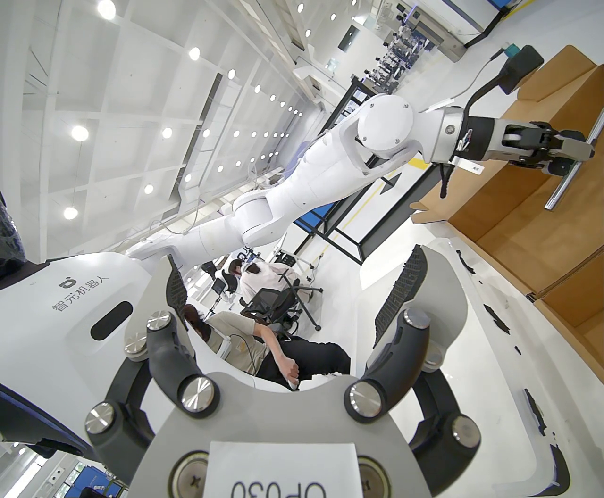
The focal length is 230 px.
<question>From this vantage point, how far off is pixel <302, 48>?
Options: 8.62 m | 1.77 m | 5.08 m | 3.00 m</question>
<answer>5.08 m</answer>
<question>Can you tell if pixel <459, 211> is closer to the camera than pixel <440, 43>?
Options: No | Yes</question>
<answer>Yes</answer>
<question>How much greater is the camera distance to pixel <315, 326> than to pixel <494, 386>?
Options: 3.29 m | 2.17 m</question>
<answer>2.17 m</answer>
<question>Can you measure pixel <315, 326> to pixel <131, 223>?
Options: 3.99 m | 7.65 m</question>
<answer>3.99 m</answer>
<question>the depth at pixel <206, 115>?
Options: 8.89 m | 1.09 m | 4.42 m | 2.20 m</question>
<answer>4.42 m</answer>
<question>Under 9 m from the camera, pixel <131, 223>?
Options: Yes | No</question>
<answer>Yes</answer>
